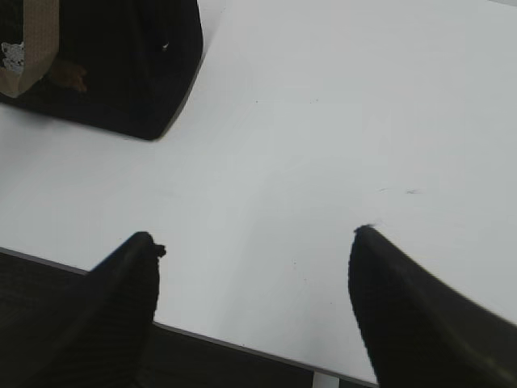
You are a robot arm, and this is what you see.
> which way in the cam pic up or down so the jaws face the bag seen at (x=122, y=65)
Answer in a sentence.
For the jaws to point directly at the bag seen at (x=122, y=65), the camera frame direction is up.
> left shift needed to align gripper with the bag seen at (x=122, y=65)? Answer yes or no.
Yes
> How far forward, along the gripper's axis, is the bag seen at (x=122, y=65) from the tips of the jaws? Answer in a sentence.
The approach-axis offset between the TCP and the bag seen at (x=122, y=65) is 27.1 cm.
